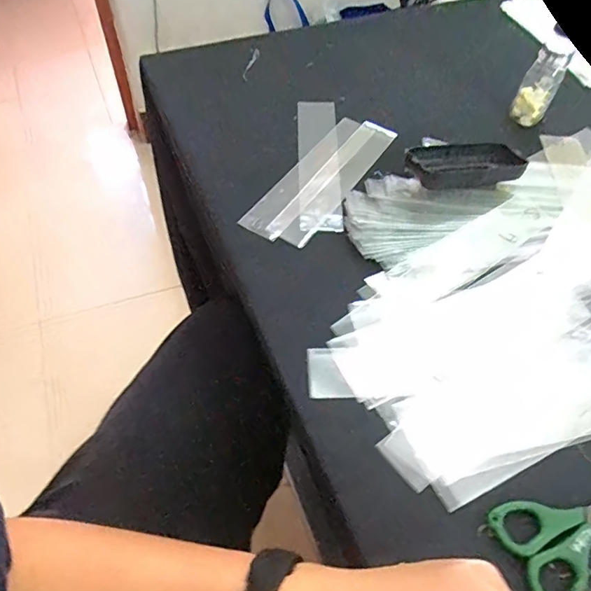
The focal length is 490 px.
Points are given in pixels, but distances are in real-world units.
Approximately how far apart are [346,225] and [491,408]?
0.627ft

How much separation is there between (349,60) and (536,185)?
306 millimetres

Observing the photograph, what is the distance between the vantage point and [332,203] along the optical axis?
45.4 cm

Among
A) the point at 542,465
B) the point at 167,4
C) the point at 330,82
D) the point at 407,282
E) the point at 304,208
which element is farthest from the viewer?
the point at 167,4

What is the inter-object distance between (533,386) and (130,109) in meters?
1.306

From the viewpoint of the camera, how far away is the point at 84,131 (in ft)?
4.364

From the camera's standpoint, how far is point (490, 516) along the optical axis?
30.5cm

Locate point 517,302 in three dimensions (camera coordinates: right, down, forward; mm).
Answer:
(181, 6, 400)

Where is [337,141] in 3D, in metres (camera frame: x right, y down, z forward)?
(0.042, -0.156, 0.498)

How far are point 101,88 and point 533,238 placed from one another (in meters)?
1.201

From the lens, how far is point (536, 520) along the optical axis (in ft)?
1.001

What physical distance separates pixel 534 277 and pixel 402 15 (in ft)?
1.377

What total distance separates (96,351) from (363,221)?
3.617ft

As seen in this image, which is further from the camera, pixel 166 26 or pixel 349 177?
pixel 166 26

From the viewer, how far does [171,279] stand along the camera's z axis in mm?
1291

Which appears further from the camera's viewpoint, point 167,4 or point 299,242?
point 167,4

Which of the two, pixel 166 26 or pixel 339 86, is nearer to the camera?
pixel 339 86

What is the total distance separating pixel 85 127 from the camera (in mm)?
1319

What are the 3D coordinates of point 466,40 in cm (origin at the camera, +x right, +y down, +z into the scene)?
(23.3, -34.7, 67.4)

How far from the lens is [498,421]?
0.347 m

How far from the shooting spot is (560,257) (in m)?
0.419

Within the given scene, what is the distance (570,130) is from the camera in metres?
0.543

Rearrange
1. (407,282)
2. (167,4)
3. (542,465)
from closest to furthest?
(542,465) → (407,282) → (167,4)
